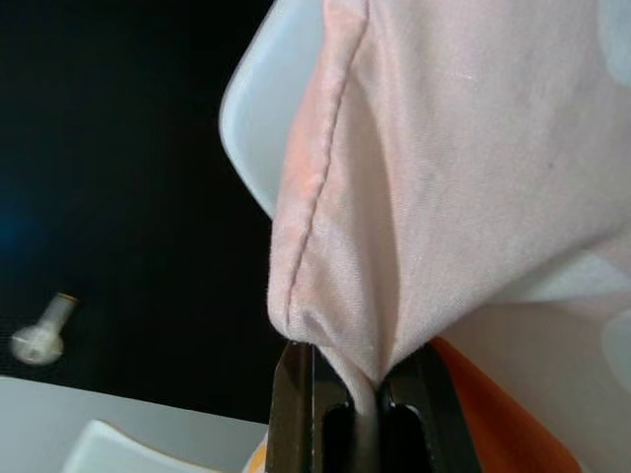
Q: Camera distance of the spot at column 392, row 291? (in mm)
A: The depth is 73 millimeters.
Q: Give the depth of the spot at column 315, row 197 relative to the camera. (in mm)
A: I'd say 74 millimeters.
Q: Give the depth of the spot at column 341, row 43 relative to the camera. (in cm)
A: Around 8.5 centimeters.
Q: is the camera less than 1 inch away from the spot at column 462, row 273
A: no
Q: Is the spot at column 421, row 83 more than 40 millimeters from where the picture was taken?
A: yes
